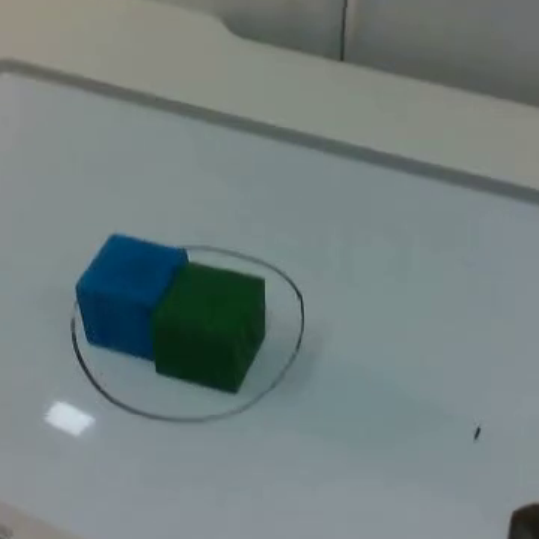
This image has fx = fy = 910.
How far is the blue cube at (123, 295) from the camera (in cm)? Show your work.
Actual size ≈ 6.5 cm
Opposite edges: (105, 347), (143, 241)
Size in the image = √((143 - 105)² + (347 - 241)²) = 113 px
Depth = focal length × actual size / size in the image = 910 × 6.5 / 113 = 52.3 cm
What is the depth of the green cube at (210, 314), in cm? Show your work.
Actual size ≈ 6.4 cm
Opposite edges: (194, 381), (222, 270)
Size in the image = √((222 - 194)² + (381 - 270)²) = 114 px
Depth = focal length × actual size / size in the image = 910 × 6.4 / 114 = 51.1 cm
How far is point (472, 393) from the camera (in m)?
0.504
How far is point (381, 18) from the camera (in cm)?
78.5
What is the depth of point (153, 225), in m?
0.620
